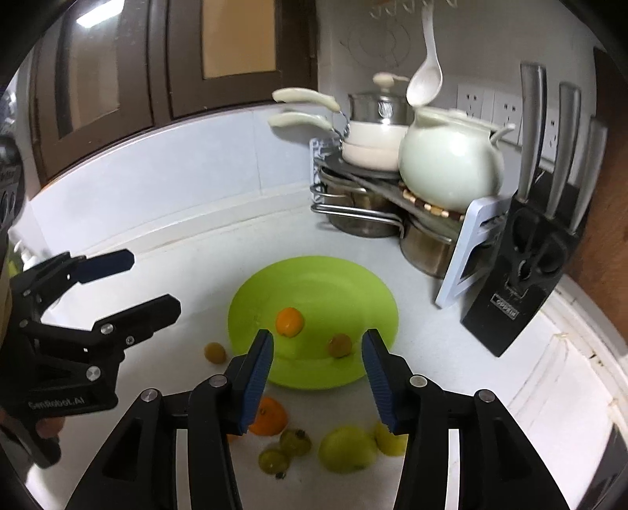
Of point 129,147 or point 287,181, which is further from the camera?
point 287,181

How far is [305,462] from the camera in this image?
0.581 feet

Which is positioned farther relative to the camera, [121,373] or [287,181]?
[287,181]

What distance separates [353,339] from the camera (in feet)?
0.938

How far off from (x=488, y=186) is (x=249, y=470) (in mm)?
406

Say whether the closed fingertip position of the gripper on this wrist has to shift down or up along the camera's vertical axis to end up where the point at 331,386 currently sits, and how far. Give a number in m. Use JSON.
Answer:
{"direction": "down", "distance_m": 0.082}

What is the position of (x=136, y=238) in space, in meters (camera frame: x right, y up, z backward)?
(-0.407, 0.071, -0.428)

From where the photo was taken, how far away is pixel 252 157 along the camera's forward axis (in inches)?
18.65

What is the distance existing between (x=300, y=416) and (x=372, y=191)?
1.168 feet

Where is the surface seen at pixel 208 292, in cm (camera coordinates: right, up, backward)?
(-17.5, -3.7, -35.8)

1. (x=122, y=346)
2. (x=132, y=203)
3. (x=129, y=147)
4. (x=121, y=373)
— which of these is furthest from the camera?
(x=132, y=203)

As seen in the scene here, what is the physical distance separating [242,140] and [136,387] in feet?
1.592

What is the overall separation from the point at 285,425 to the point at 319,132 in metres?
0.558

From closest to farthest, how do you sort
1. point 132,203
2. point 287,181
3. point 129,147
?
point 129,147 < point 132,203 < point 287,181

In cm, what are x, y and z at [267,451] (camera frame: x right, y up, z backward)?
(-4.5, -16.4, -17.0)

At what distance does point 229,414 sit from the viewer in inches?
2.54

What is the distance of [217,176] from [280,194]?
0.510 ft

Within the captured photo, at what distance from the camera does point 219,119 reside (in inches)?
15.40

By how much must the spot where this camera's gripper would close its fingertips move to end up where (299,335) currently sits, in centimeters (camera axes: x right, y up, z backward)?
(-2.4, -4.5, -16.4)

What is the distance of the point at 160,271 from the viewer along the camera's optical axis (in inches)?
15.72

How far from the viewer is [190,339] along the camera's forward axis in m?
0.288

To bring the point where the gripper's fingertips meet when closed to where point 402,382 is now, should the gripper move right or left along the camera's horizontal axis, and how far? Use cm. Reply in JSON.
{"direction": "right", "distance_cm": 2.9}

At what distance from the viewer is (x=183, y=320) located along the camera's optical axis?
31.3cm

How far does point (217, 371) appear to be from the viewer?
25.5 centimetres

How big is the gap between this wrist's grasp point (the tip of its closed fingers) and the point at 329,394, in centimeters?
14.5

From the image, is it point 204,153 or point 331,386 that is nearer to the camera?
point 331,386

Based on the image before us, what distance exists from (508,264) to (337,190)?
12.41 inches
